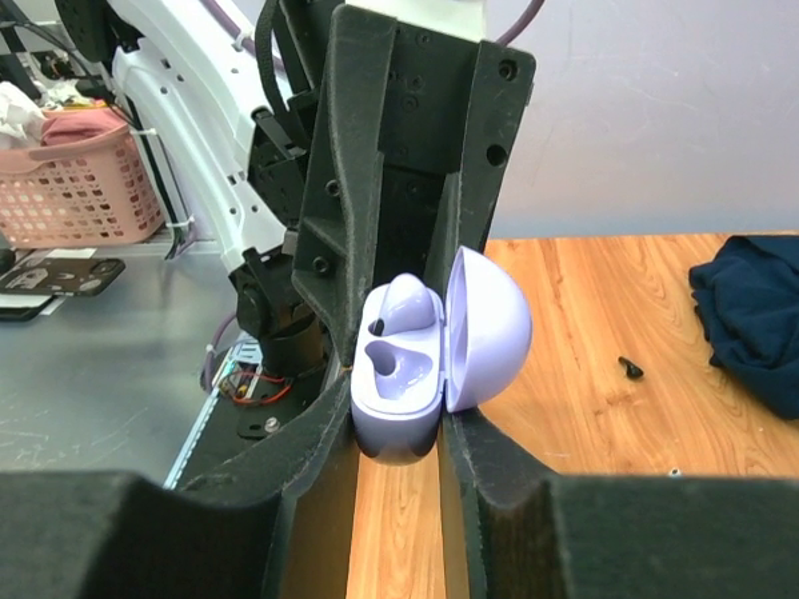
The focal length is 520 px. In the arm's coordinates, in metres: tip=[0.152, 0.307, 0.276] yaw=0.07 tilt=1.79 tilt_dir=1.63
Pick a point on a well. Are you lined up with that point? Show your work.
Well: at (382, 358)
Where the gripper would land, going straight down: (400, 385)
Error right in the picture ≈ -0.003 m
Error up in the picture ≈ -0.016 m, ignoring height (the point only appears above the landing spot because of the viewpoint)
Picture right, in the arm's axes = (cos(yaw), sin(yaw)) = (cos(0.07), sin(0.07)) = (0.998, 0.070)
Picture up, in the arm's axes = (-sin(yaw), cos(yaw)) = (-0.070, 0.998)
Move = error right · picture right + error up · picture up = -0.003 · (0.998, 0.070) + (-0.016) · (-0.070, 0.998) = (-0.002, -0.016) m
Goal = tip + move = (0.152, 0.307) + (-0.002, -0.016) = (0.150, 0.291) m
Distance to move = √((-0.002)² + (-0.016)²) = 0.016 m
Lined up (within 0.02 m)? 0.016 < 0.02, so yes
